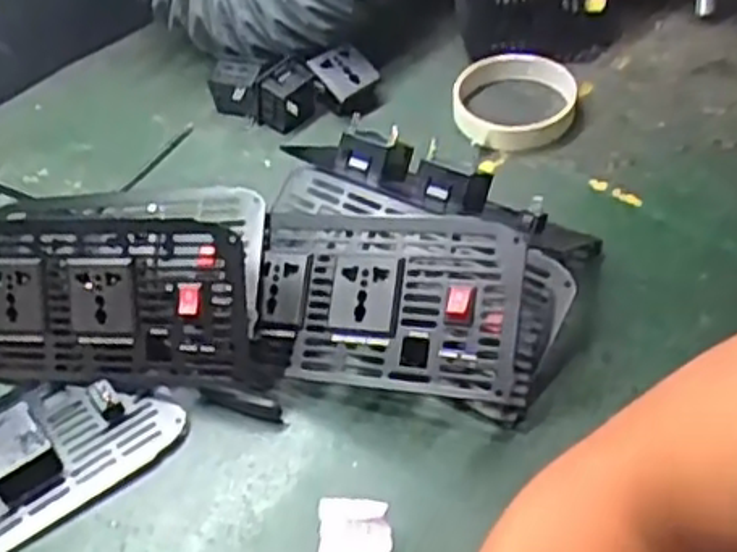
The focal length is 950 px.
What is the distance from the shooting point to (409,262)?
0.491 m

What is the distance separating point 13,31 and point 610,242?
0.460 metres

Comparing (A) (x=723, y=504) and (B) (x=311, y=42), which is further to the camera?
(B) (x=311, y=42)

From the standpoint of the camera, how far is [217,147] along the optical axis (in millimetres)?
666

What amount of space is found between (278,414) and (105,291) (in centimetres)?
11.5

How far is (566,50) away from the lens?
0.711m

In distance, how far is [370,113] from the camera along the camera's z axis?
678 millimetres

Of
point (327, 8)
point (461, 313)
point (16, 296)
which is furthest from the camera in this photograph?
point (327, 8)

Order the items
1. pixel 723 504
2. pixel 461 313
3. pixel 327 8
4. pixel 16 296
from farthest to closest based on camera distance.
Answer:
pixel 327 8 > pixel 16 296 > pixel 461 313 > pixel 723 504

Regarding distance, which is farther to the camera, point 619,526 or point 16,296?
point 16,296

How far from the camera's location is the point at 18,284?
52.1 centimetres

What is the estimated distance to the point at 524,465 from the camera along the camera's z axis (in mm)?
487

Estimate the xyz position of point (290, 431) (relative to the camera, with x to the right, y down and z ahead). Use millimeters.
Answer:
(-42, 84, 508)

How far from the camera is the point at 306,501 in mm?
475

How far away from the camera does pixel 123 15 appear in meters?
0.713

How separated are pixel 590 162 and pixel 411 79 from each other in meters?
0.160

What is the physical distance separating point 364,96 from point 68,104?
0.225 m

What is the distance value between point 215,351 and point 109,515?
100 mm

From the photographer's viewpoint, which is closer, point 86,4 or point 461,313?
point 461,313

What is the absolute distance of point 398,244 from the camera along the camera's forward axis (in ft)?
1.620

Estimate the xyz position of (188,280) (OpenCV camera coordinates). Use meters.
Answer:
(-0.095, 0.002, 0.499)

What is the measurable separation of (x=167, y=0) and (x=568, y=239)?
1.113ft

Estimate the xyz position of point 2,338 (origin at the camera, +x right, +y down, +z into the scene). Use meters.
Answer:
(-0.208, 0.035, 0.532)
